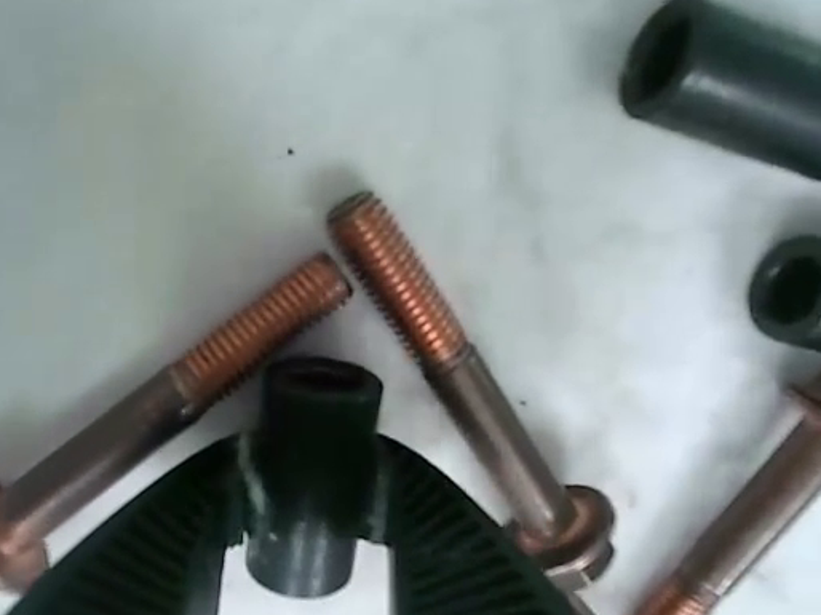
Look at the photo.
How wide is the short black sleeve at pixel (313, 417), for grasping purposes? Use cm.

2.4 centimeters, roughly.

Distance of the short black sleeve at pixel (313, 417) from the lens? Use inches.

Somewhere near 4.5 inches.

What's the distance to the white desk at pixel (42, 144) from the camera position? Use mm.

124 millimeters.

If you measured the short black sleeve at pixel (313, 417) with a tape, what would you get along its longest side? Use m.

Roughly 0.042 meters.

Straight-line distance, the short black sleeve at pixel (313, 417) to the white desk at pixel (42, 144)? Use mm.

Looks like 66 millimeters.

